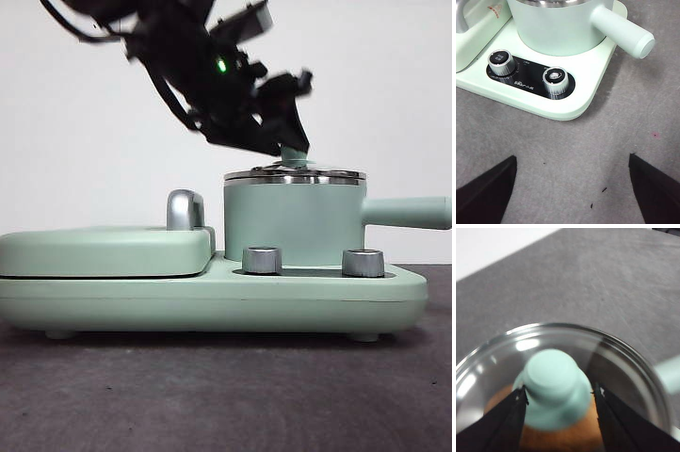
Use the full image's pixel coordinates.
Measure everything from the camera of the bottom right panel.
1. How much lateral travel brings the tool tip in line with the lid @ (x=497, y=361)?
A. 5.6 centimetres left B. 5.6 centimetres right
A
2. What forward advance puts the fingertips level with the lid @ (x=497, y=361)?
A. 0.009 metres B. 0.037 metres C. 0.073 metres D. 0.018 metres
C
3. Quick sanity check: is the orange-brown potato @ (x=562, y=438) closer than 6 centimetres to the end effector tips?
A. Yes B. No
A
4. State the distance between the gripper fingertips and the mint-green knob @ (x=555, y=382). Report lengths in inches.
0.3 inches.
